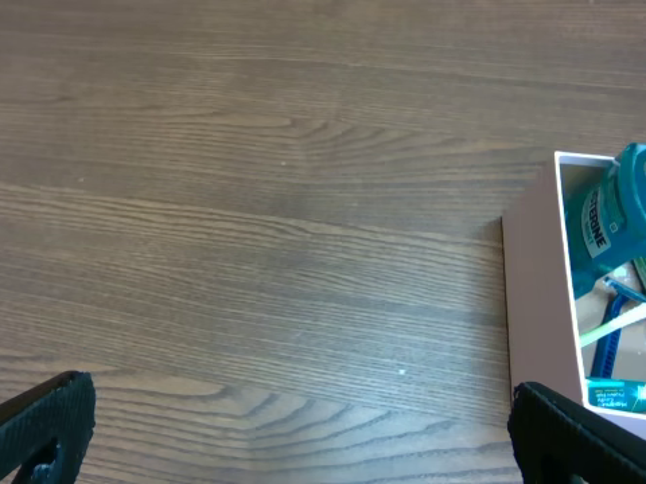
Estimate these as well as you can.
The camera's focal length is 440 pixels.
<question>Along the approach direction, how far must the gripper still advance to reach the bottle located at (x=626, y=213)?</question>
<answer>roughly 19.0 cm</answer>
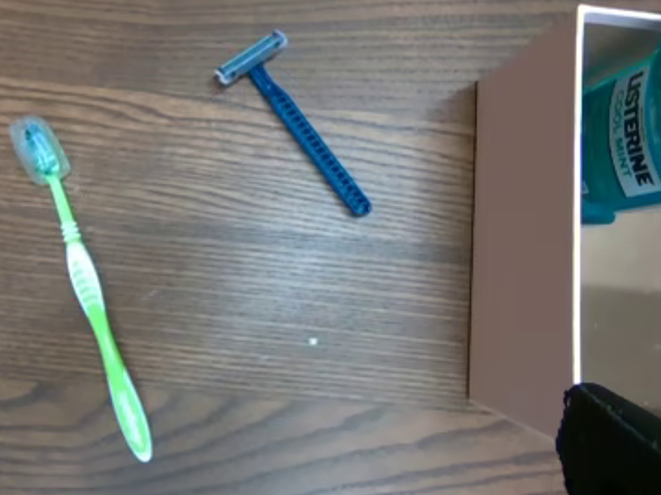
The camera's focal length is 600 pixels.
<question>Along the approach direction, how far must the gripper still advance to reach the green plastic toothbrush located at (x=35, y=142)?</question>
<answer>roughly 21.4 cm</answer>
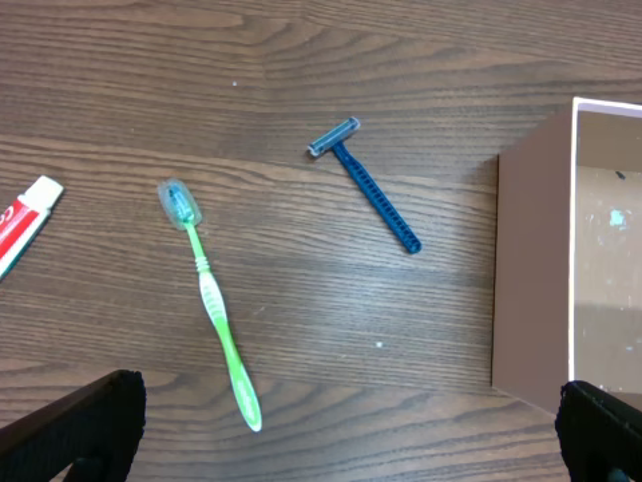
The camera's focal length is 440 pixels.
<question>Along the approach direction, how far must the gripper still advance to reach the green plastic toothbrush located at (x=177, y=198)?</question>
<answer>roughly 21.4 cm</answer>
